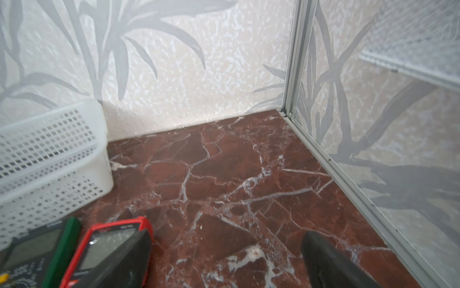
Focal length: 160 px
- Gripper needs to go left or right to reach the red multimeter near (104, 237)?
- Left
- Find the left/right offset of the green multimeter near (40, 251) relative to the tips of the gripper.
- Left: 10.5 in
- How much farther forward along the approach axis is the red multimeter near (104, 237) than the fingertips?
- Approx. 3.1 in
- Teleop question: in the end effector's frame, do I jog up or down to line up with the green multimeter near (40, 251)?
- Down
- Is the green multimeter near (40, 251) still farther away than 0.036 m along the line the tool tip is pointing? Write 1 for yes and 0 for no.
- 1
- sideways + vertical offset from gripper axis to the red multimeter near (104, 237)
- Left: 6.4 in / down: 4.4 in
